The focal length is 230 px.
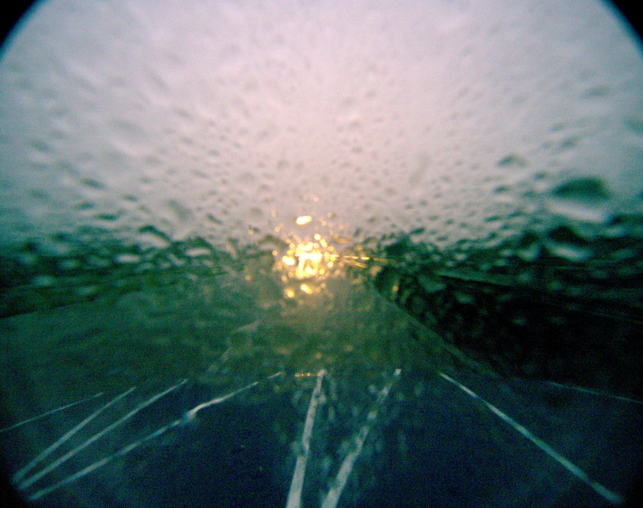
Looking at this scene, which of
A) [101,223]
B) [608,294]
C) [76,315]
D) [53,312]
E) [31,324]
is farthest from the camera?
[101,223]

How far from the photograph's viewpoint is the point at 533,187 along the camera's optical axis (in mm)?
21705

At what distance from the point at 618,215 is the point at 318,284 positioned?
75.5ft

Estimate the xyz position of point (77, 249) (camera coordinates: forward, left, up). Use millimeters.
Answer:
(39332, 42808, 1287)

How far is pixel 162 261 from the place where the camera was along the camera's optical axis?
54478 mm

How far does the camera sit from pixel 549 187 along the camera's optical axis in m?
21.7

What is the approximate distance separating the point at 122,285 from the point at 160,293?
16.2 m

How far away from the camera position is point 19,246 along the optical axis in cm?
4241

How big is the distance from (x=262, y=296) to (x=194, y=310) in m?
2.67

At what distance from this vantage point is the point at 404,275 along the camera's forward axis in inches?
393

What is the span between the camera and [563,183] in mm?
20472

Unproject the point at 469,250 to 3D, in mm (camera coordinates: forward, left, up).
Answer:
(35438, -23024, 878)

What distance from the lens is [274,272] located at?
21956 millimetres

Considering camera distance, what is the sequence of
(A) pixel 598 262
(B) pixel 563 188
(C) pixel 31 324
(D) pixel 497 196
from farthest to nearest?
(D) pixel 497 196 > (B) pixel 563 188 > (A) pixel 598 262 > (C) pixel 31 324

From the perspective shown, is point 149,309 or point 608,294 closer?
point 608,294

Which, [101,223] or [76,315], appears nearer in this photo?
[76,315]

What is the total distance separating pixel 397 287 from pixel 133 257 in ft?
190

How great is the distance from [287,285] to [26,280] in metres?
35.5

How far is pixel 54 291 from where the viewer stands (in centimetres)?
1921

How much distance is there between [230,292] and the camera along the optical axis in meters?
11.2

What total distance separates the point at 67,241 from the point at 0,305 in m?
34.3

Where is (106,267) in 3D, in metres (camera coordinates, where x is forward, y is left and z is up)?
(43.62, 41.88, -2.08)
